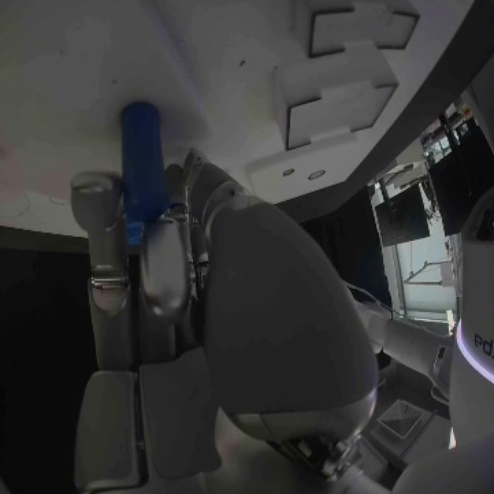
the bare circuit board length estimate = No bare circuit board in view.
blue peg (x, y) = (140,160)
